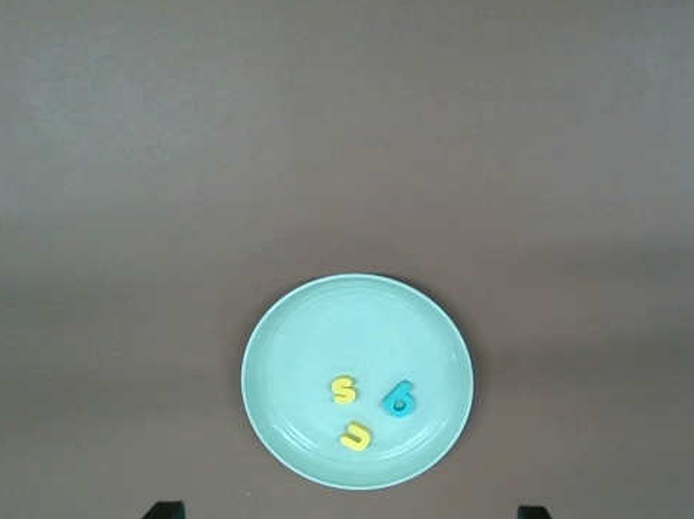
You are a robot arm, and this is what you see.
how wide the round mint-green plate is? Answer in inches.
7.7 in

